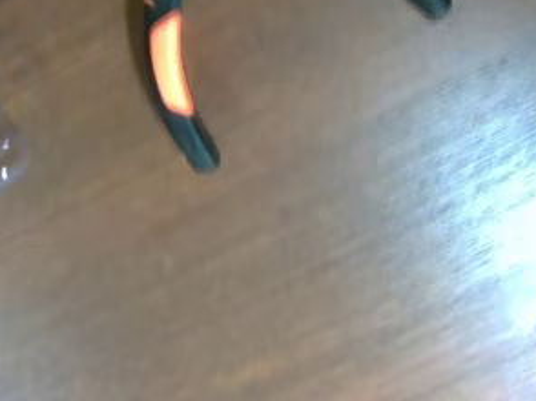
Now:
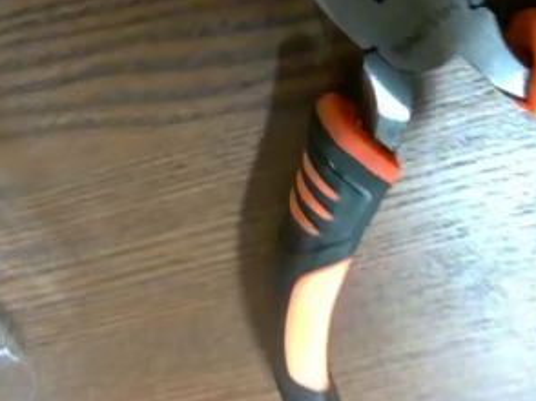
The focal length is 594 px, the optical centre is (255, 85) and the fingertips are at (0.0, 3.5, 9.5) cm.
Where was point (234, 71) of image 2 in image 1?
out of view
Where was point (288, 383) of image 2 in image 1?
[166, 113]
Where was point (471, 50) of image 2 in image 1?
out of view
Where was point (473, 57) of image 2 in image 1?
out of view
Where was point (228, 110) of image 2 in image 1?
out of view
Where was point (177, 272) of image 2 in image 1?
[101, 74]
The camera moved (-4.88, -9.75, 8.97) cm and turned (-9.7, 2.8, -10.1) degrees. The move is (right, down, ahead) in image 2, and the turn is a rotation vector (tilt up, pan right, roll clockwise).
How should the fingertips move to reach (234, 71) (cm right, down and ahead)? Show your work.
In image 1: out of view, so can't triangulate
Estimated depth ≈ 11.3 cm
Right of the camera = (x - centre x) * depth / focal length = (234 - 255) * 11.3 / 594 = -0.4 cm
Down from the camera = (y - centre y) * depth / focal length = (71 - 85) * 11.3 / 594 = -0.3 cm
Offset = (right, down, depth) - fingertips = (-0.4, -0.3, 11.3) - (0.0, 3.5, 9.5) = (-0.4, -3.8, 1.8) cm
Between the fingers? no
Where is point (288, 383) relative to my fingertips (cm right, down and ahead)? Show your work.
In image 1: (166, 113)
Lens distortion: small
With the camera's turn undone = (166, 113) rotated by (9.7, -2.8, 10.1) degrees = (141, -7)
Parallax in y = -7 - 383 = -390 px
Pixels from centre = -7 - 85 = -92 px
Depth = (focal length * move down - pixels from centre * move ahead) / parallax = (594 * (-9.75) - (-92) * 8.97) / (-390) = (-5791.5 - (-825.24)) / (-390) = -4966.26 / (-390) = 12.7 cm
Right of the camera = (x - centre x) * depth / focal length = (288 - 255) * 12.7 / 594 = 0.7 cm
Down from the camera = (y - centre y) * depth / focal length = (383 - 85) * 12.7 / 594 = 6.4 cm
Offset = (right, down, depth) - fingertips = (0.7, 6.4, 12.7) - (0.0, 3.5, 9.5) = (0.7, 2.9, 3.2) cm
Between the fingers? no
